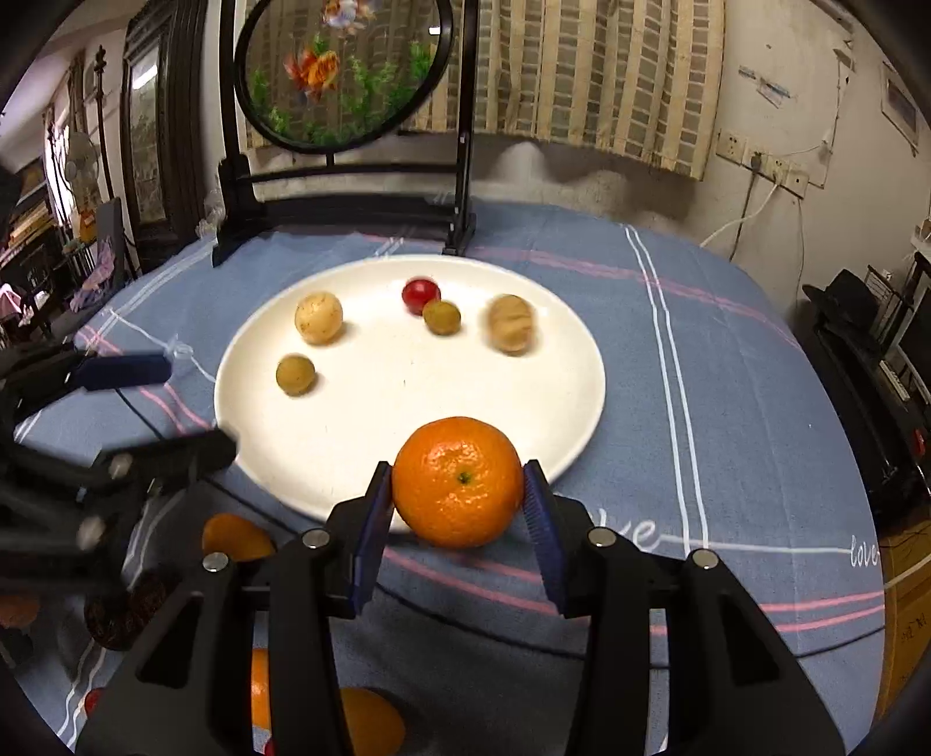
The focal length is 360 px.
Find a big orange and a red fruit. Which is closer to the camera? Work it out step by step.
Big orange: at (457, 476), depth ≈ 10.3 cm
Red fruit: at (418, 292), depth ≈ 27.8 cm
Compare the depths: 10.3 < 27.8
Closer to the camera: big orange
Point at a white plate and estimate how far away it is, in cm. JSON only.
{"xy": [389, 376], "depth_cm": 24.2}
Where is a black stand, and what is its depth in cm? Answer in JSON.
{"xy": [437, 218], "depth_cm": 39.0}
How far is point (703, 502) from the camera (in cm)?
16.6
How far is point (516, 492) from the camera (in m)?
0.107
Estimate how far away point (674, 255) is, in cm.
40.1
